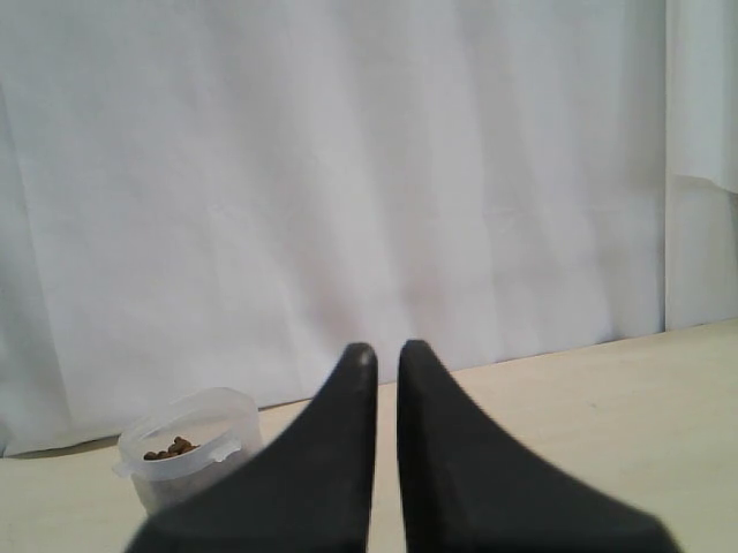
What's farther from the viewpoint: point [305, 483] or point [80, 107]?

point [80, 107]

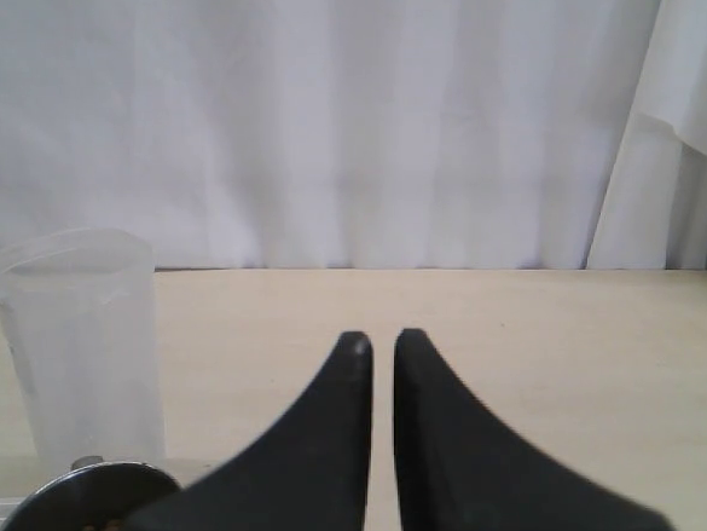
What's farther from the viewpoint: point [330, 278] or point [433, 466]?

point [330, 278]

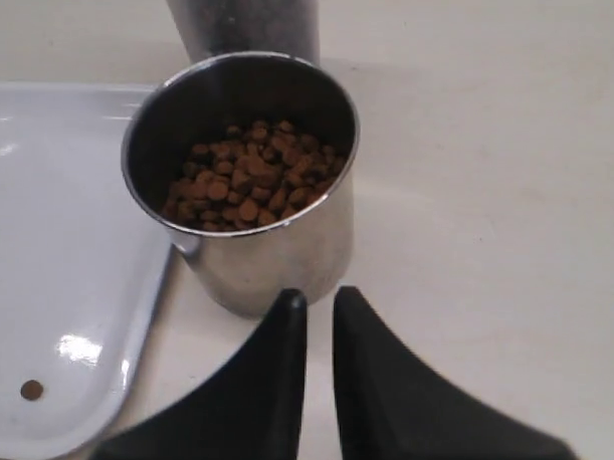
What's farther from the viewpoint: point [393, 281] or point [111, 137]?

point [111, 137]

